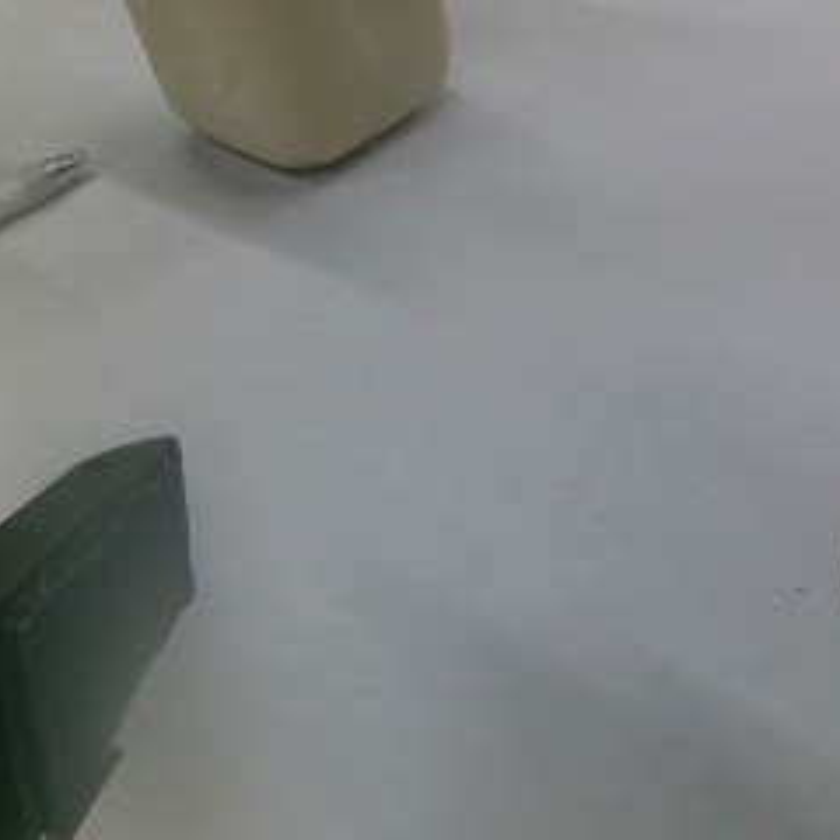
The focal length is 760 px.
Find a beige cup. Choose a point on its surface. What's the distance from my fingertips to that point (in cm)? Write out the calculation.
Where the fingertips would meet: at (510, 463), depth ≈ 11.2 cm
Beige cup: at (288, 75), depth ≈ 21.3 cm
Ahead = object depth − fingertip depth = 21.3 − 11.2 = 10.1 cm
Right of the fingertips ≈ -5.4 cm
Down from the fingertips ≈ -10.3 cm
Straight-line distance = √(ahead² + right² + down²) = √(10.1² + (-5.4)² + (-10.3)²) = 15.4 cm
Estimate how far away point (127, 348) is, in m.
0.20
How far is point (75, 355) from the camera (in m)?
0.20
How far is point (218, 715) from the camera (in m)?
0.14
